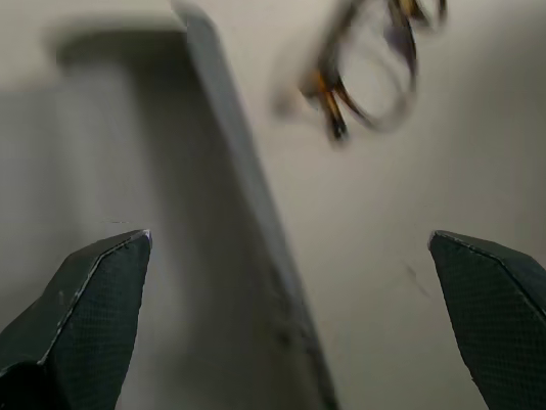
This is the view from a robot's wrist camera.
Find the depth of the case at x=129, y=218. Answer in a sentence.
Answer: The depth is 129 mm.
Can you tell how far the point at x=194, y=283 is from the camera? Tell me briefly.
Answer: Roughly 127 mm from the viewpoint.
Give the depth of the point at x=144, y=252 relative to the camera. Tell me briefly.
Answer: Close to 98 mm.
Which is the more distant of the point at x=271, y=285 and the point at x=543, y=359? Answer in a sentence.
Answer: It would be the point at x=271, y=285.
